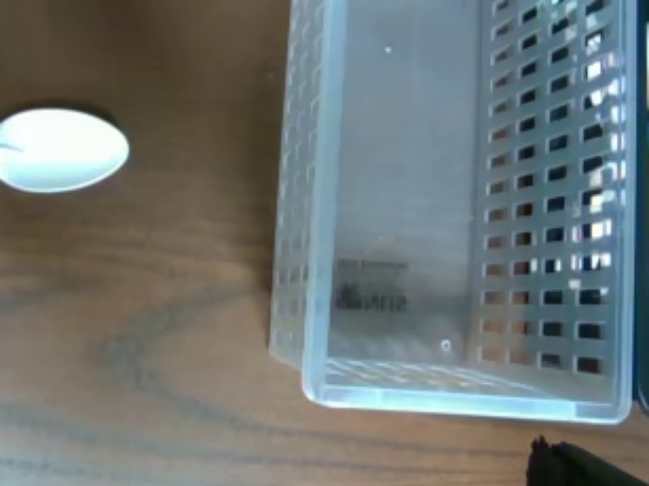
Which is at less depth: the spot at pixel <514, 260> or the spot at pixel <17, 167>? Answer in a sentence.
When the spot at pixel <514, 260> and the spot at pixel <17, 167> are compared by distance to the camera, the closer is the spot at pixel <17, 167>.
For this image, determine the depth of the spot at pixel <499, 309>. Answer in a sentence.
The z-distance from the camera to the spot at pixel <499, 309> is 0.343 metres.
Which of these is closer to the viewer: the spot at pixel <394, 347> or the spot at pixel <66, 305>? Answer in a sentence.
Weighing the spot at pixel <394, 347> against the spot at pixel <66, 305> for camera distance, the nearer is the spot at pixel <66, 305>.
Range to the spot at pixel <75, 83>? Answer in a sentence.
The z-distance from the camera to the spot at pixel <75, 83> is 0.300 metres.
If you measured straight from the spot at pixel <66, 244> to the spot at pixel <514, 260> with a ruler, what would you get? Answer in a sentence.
The distance from the spot at pixel <66, 244> to the spot at pixel <514, 260> is 0.205 metres.
